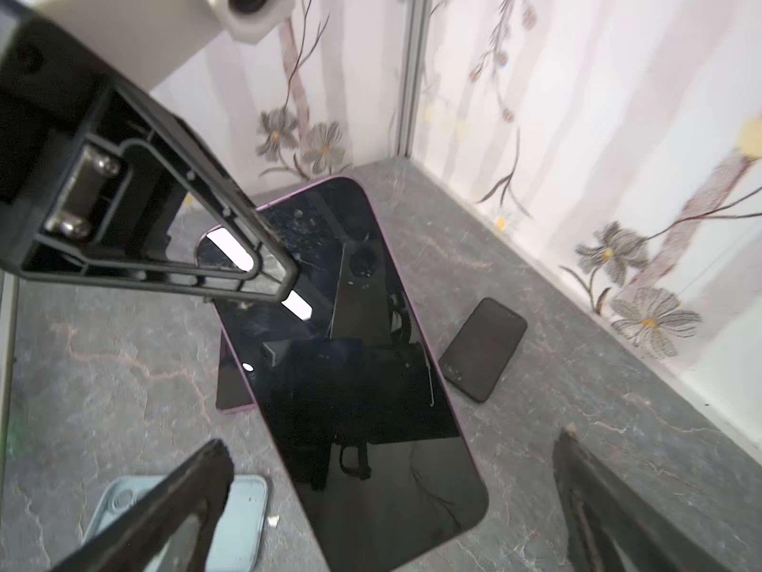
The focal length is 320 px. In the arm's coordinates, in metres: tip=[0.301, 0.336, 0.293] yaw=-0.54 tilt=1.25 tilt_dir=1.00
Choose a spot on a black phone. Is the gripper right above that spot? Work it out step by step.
Black phone: at (483, 346)
Spot straight below the gripper: (376, 499)
Error right in the image ≈ 0.158 m
Error up in the image ≈ 0.215 m
Image right, in the arm's axes = (cos(yaw), sin(yaw)) = (cos(-0.54), sin(-0.54)) = (0.858, -0.514)
Image up, in the arm's axes = (-sin(yaw), cos(yaw)) = (0.514, 0.858)
Move = error right × image right + error up × image up = 0.158 × (0.858, -0.514) + 0.215 × (0.514, 0.858) = (0.246, 0.103) m
Goal = tip + move = (0.301, 0.336) + (0.246, 0.103) = (0.547, 0.439) m
Length of the move = √(0.246² + 0.103²) = 0.267 m
Lined up (within 0.02 m)? 0.267 ≥ 0.02, so no
